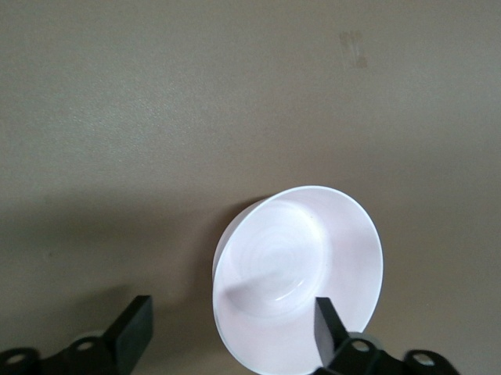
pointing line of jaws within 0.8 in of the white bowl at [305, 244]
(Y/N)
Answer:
N
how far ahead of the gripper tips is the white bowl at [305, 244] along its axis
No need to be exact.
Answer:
~6 cm
